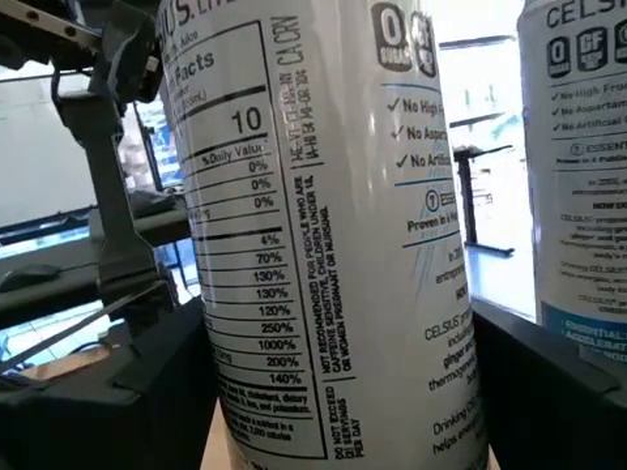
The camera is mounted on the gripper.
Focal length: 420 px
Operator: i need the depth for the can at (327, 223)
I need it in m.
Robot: About 0.070 meters.
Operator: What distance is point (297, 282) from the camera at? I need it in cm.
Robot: About 7.1 centimeters.
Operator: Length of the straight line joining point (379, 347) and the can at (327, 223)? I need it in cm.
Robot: About 2.3 centimeters.
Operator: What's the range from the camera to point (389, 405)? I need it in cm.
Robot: About 7.1 centimeters.
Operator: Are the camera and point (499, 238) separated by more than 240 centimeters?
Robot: Yes.
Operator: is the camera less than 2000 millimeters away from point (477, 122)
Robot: No.
